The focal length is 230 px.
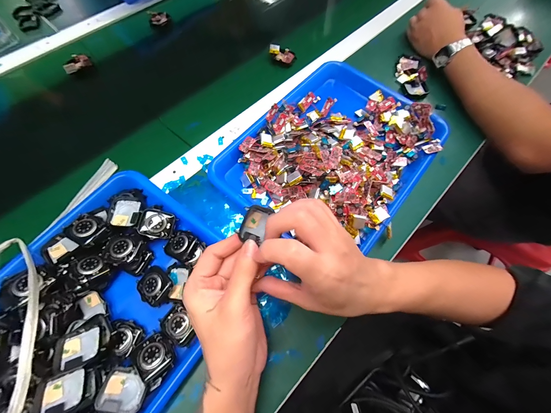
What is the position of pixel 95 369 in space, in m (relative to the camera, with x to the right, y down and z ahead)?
(-0.190, 0.173, 0.245)

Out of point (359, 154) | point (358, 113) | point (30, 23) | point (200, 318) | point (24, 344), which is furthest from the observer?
point (30, 23)

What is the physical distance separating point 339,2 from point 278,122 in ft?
3.148

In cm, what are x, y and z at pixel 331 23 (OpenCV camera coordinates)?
(25.0, -81.9, 103.5)

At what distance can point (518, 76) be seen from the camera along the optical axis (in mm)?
466

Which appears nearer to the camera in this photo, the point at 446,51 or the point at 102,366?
the point at 102,366

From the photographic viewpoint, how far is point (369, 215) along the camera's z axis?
30.4cm

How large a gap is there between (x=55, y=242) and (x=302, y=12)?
1.506 meters

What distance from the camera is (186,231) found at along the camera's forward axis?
0.312 m

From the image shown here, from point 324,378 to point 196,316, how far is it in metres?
0.291

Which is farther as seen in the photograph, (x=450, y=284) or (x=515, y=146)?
(x=515, y=146)

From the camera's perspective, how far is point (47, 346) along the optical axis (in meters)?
0.240

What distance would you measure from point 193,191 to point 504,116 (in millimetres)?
524

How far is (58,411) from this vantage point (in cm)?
22.2

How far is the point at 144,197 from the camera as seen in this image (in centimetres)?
33.6

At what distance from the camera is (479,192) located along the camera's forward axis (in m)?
0.525

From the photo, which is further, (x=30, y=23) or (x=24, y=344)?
(x=30, y=23)

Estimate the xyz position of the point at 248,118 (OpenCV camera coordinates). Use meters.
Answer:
(-0.048, -0.156, 0.412)

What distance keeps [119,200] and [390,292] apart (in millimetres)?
349

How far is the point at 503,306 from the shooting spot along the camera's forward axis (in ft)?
0.837

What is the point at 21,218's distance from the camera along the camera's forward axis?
343 millimetres

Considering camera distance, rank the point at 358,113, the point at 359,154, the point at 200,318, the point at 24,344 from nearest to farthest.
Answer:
the point at 200,318, the point at 24,344, the point at 359,154, the point at 358,113

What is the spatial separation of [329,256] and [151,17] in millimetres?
632
